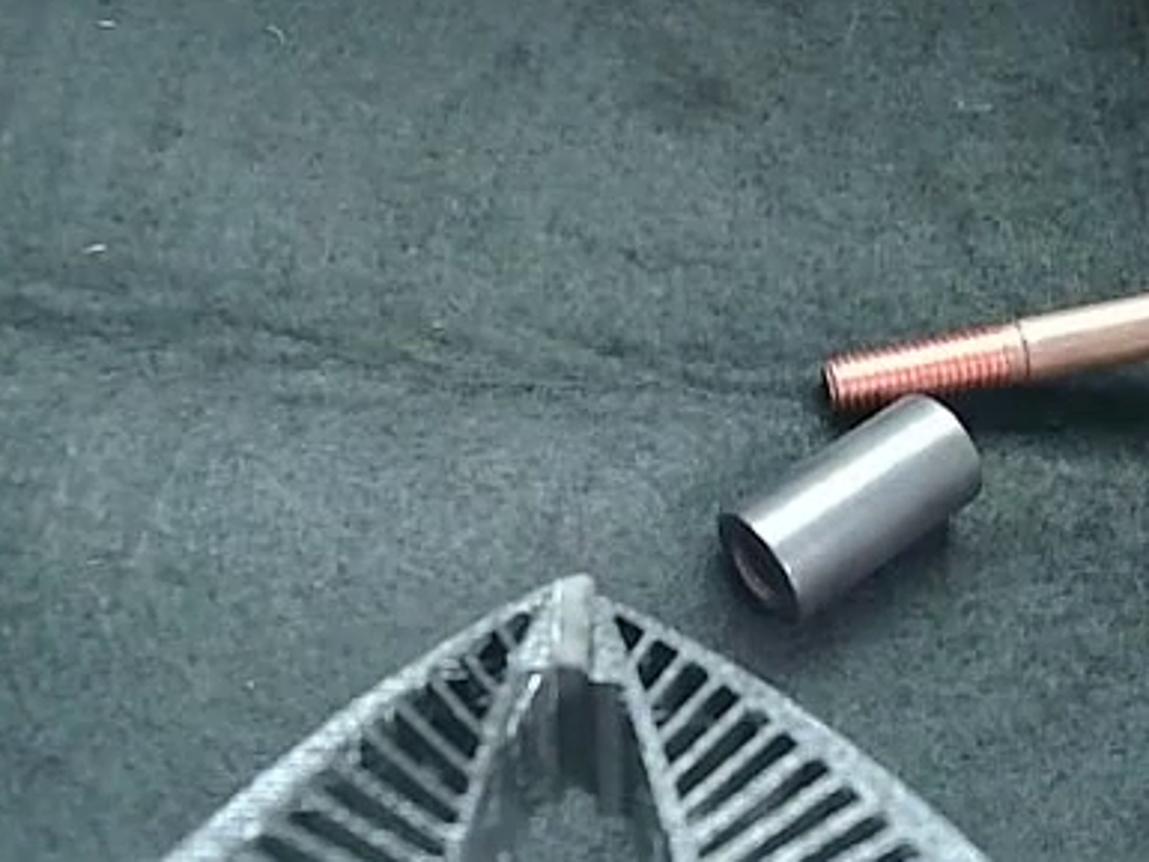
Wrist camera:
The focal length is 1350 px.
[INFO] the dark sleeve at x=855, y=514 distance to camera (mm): 176
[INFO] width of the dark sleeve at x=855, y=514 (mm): 17
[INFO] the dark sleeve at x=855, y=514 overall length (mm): 37
